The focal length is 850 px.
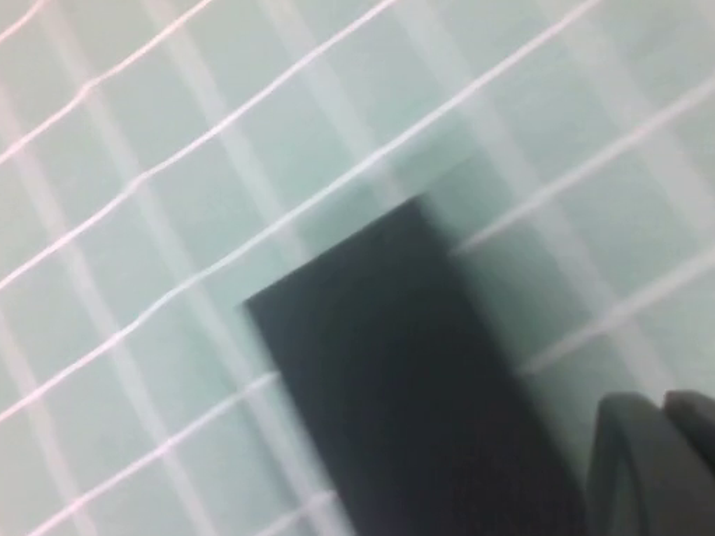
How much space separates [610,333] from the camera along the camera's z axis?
291 mm

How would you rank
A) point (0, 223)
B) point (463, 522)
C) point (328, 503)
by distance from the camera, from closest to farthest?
1. point (463, 522)
2. point (328, 503)
3. point (0, 223)

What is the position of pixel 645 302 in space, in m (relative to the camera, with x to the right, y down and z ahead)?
(0.097, 0.012, 0.291)

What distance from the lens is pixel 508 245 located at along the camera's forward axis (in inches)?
11.97

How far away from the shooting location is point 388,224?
286 mm

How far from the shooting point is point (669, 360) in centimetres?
28.6

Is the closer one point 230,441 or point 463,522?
point 463,522

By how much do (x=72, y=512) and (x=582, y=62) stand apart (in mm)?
253

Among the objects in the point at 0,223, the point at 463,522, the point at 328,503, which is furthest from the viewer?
the point at 0,223

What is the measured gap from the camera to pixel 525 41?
1.041 ft

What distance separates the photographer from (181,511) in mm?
311

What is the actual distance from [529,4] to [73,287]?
206 millimetres

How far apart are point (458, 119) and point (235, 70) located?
0.09 meters

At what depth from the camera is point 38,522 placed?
323 millimetres

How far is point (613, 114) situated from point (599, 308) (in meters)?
0.07

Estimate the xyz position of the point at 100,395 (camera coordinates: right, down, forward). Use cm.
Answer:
(-10.0, 5.0, 32.7)

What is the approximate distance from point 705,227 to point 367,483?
14.2 cm

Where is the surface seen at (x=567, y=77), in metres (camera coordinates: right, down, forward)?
(0.075, -0.068, 0.311)

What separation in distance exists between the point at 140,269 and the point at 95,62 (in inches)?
3.61

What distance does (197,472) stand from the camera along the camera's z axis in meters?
0.31

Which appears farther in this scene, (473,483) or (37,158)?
(37,158)

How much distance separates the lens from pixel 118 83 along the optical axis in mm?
352

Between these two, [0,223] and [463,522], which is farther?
[0,223]
